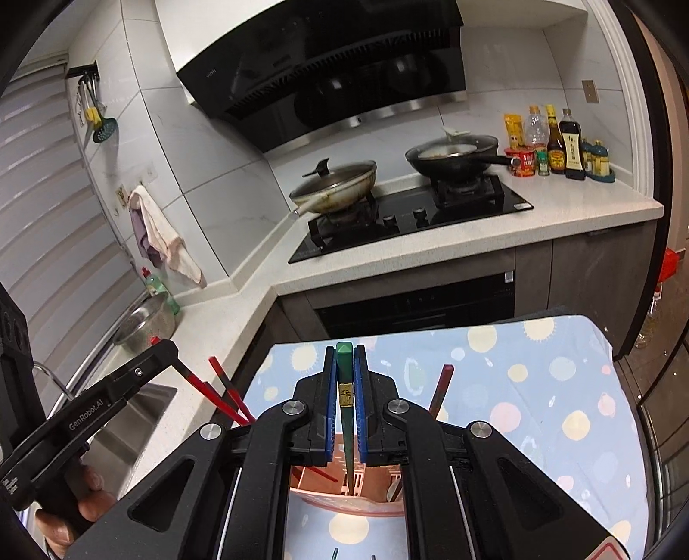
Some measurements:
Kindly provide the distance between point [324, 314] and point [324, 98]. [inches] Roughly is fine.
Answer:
It comes to 31 in.
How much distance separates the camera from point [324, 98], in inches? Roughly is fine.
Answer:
Point [324, 98] sits about 32 in away.
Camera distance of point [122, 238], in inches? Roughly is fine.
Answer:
Point [122, 238] sits about 30 in away.
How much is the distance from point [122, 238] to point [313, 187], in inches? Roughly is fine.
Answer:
The distance is about 31 in.
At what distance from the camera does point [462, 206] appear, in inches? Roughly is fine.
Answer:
29 in, roughly.
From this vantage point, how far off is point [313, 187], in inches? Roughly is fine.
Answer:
Looks like 32 in.
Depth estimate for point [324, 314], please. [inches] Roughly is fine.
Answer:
Point [324, 314] sits about 32 in away.
